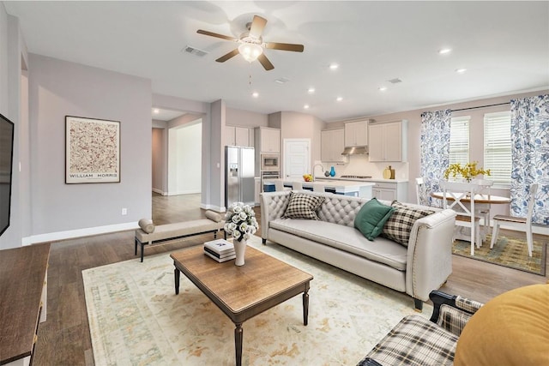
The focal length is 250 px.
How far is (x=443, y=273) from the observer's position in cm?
238

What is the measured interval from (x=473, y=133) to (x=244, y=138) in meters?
5.52

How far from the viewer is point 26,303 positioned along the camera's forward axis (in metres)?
1.22

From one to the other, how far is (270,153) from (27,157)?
512cm

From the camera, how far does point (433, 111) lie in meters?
6.14

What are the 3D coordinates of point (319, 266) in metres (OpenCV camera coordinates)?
(0.54, 1.00, 3.04)

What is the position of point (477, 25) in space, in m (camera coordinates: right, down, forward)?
(2.23, -1.74, 2.77)

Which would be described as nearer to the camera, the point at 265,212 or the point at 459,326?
the point at 459,326

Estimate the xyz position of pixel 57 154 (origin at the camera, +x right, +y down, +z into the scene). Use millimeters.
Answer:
(-3416, -445, 3955)

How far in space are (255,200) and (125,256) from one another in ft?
13.9

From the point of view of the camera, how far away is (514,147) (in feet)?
16.1

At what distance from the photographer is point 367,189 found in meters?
5.27

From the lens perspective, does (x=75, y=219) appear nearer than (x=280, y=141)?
Yes

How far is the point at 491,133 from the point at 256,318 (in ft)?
20.4

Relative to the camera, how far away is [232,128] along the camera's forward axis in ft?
22.8

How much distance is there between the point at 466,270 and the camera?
117 inches

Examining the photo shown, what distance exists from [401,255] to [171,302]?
2124mm

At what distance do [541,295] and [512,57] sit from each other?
14.1 ft

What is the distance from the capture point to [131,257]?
3279 mm

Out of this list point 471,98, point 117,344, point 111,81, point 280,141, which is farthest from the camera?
point 280,141

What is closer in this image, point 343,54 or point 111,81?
point 343,54

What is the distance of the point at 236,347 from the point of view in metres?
1.48

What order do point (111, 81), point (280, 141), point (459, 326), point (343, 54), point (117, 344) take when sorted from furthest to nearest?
1. point (280, 141)
2. point (111, 81)
3. point (343, 54)
4. point (117, 344)
5. point (459, 326)
